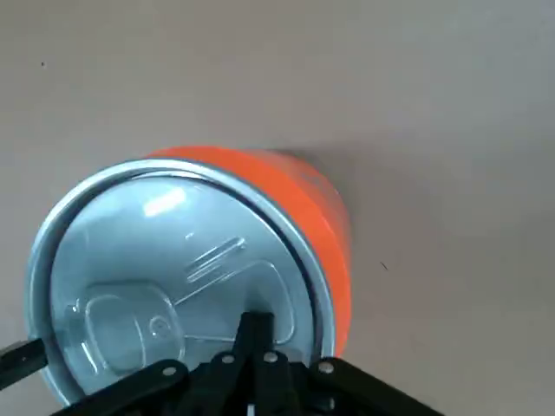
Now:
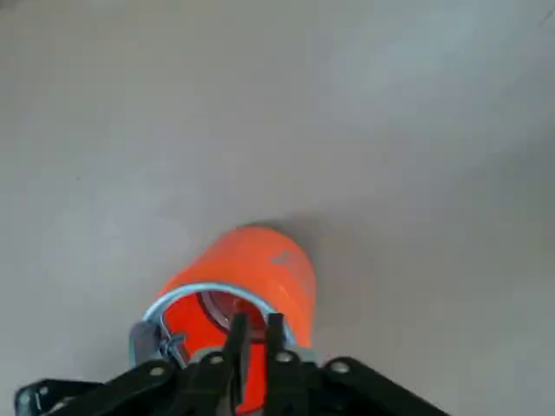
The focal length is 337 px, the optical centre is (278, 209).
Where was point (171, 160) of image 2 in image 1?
[173, 42]
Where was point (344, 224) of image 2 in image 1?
[415, 161]
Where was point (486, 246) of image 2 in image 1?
out of view
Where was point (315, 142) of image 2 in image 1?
[389, 29]
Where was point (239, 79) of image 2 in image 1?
out of view
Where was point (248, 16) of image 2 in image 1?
out of view
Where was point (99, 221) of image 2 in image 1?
[65, 123]
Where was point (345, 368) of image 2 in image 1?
on the gripper
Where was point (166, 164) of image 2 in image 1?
[167, 47]
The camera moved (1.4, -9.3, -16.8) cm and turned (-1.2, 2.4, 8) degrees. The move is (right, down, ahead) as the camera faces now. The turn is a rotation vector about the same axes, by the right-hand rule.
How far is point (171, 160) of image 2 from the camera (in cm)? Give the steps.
Match in image 1: (173, 42)
Lens distortion: small
Corrected for the turn = (173, 42) rotated by (1.2, -2.4, -8) degrees = (133, 48)
Disparity in y = 48 - 160 = -112 px
Pixels from centre = 48 - 209 = -161 px
Depth = (focal length * move down - pixels from centre * move ahead) / disparity = (337 * (-9.3) - (-161) * (-16.8)) / (-112) = (-3134.1 - 2704.8) / (-112) = -5838.9 / (-112) = 52.1 cm
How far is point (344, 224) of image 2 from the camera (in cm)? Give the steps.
Match in image 1: (415, 161)
Lens distortion: small
Corrected for the turn = (415, 161) rotated by (1.2, -2.4, -8) degrees = (391, 137)
Disparity in y = 137 - 224 = -87 px
Pixels from centre = 137 - 209 = -72 px
Depth = (focal length * move down - pixels from centre * move ahead) / disparity = (337 * (-9.3) - (-72) * (-16.8)) / (-87) = (-3134.1 - 1209.6) / (-87) = -4343.7 / (-87) = 49.9 cm
